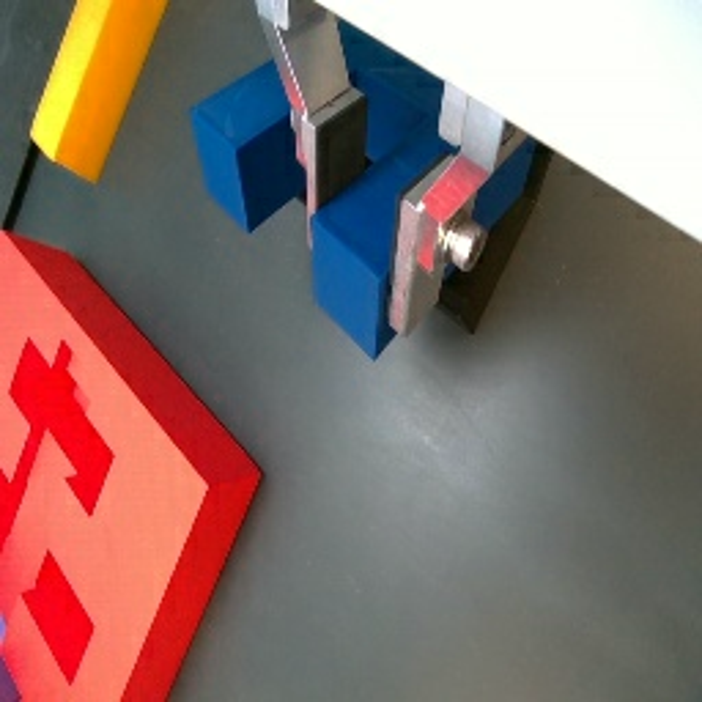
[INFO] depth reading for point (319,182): 6 inches
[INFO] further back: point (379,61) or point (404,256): point (379,61)
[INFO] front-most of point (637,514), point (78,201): point (637,514)
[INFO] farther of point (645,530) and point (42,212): point (42,212)
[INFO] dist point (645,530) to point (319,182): 7 inches
